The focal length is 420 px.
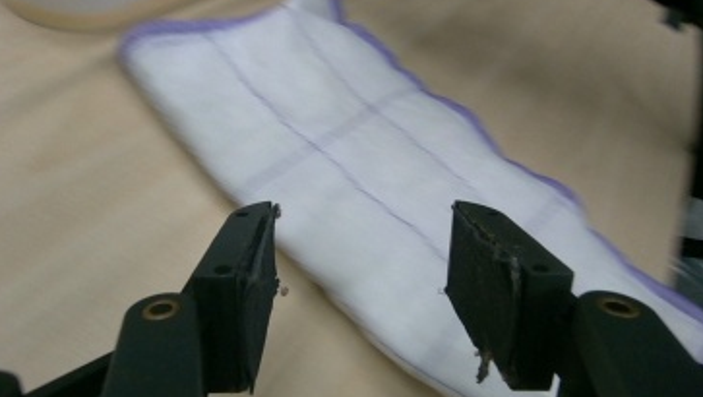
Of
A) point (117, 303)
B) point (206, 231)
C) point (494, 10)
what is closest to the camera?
point (117, 303)

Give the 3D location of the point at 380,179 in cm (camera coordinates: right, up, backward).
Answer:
(1.5, 1.0, -21.9)

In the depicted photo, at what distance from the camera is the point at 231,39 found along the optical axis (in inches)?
9.25

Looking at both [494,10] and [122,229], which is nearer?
[122,229]

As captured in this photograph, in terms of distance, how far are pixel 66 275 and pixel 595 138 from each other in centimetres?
33.8

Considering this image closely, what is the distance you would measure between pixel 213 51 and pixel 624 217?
27.1 cm

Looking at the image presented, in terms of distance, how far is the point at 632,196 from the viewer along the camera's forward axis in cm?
29.3

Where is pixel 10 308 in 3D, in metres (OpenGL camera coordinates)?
(-0.114, -0.037, -0.134)

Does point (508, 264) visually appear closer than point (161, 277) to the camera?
Yes

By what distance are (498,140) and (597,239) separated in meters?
0.082

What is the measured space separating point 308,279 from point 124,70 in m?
0.140

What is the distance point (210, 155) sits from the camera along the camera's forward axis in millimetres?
189

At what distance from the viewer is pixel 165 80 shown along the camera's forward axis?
20.2 centimetres

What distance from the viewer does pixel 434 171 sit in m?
0.236

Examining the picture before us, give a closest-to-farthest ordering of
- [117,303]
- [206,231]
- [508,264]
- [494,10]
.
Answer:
[508,264] < [117,303] < [206,231] < [494,10]

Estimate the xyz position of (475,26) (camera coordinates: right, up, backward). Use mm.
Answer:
(102, 142, -353)

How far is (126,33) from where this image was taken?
0.698 feet

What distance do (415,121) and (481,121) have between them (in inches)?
2.16

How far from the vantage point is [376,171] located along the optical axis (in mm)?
221

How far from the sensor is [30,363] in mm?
128

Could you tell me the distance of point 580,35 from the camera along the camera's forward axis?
41.2 centimetres

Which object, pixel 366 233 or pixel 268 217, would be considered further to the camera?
pixel 366 233
